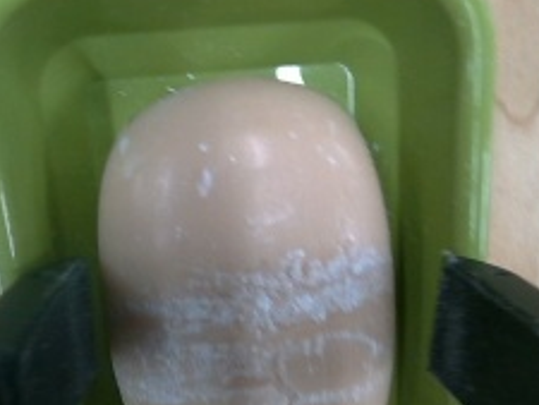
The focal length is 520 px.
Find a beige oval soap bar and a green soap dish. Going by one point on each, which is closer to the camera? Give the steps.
Beige oval soap bar: at (247, 264), depth ≈ 8.3 cm
Green soap dish: at (68, 53), depth ≈ 10.5 cm
Depths: 8.3 < 10.5
Closer to the camera: beige oval soap bar
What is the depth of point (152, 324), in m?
0.09
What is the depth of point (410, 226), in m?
0.11
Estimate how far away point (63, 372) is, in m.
0.07
